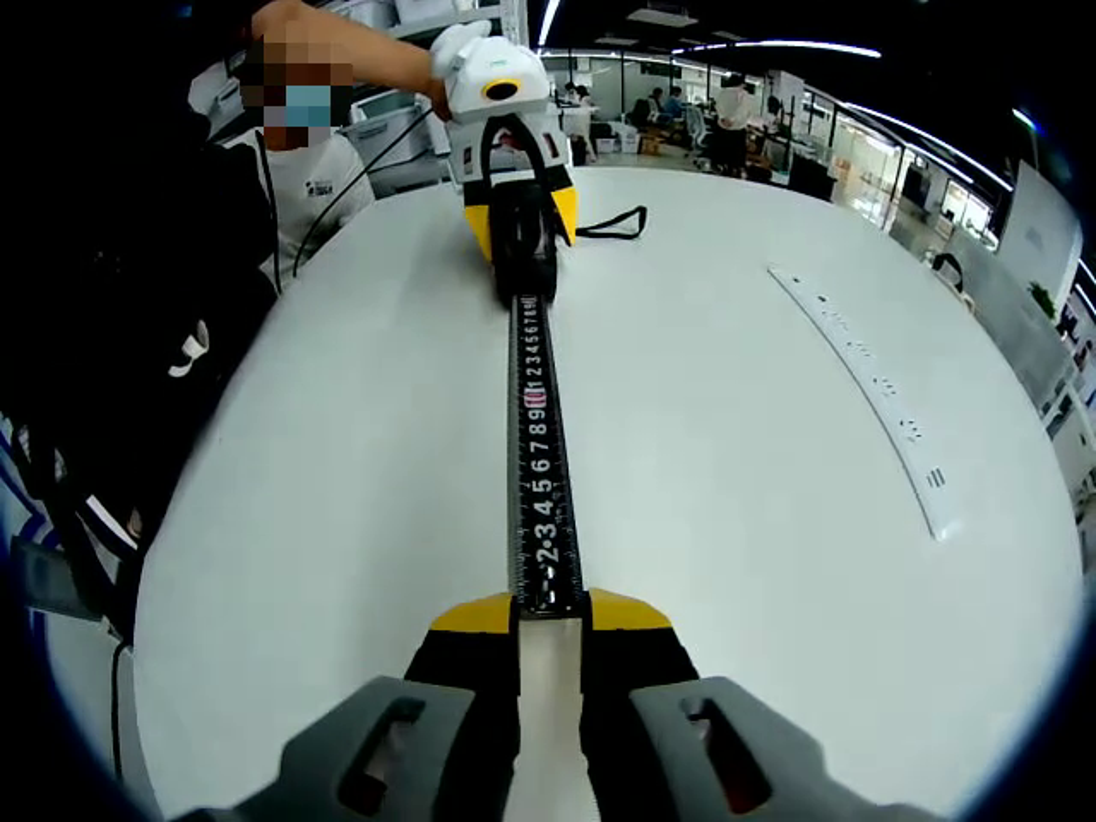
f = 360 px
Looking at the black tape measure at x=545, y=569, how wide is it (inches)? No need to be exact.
1
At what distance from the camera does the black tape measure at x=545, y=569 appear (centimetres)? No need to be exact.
12
